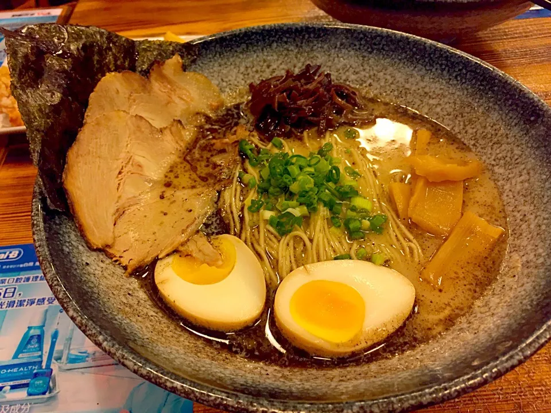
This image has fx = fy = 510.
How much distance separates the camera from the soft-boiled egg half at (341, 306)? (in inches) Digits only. 7.7
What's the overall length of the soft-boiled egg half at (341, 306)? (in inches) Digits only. 2.1
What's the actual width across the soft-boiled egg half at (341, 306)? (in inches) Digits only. 1.4
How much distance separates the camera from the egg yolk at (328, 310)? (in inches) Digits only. 7.7
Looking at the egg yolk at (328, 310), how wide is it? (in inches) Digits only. 1.1
